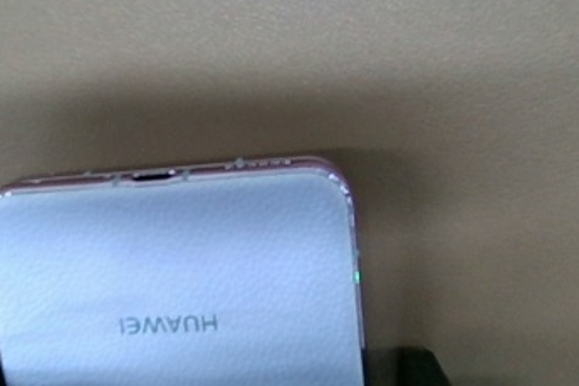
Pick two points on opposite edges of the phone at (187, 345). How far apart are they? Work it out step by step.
Real span ≈ 7.2 cm
Edges: (2, 360), (360, 332)
Span in pixels = √((360 - 2)² + (360 - 332)²) = 359 px
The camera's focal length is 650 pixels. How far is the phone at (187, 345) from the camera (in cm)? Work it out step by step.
Depth = focal length × real span / span in pixels = 650 × 7.2 / 359 = 13.0 cm
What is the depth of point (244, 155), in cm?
13.6
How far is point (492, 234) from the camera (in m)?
0.14
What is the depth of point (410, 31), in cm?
12.9
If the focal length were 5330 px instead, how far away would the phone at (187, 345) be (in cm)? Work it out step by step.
Depth = focal length × real span / span in pixels = 5330 × 7.2 / 359 = 106.9 cm
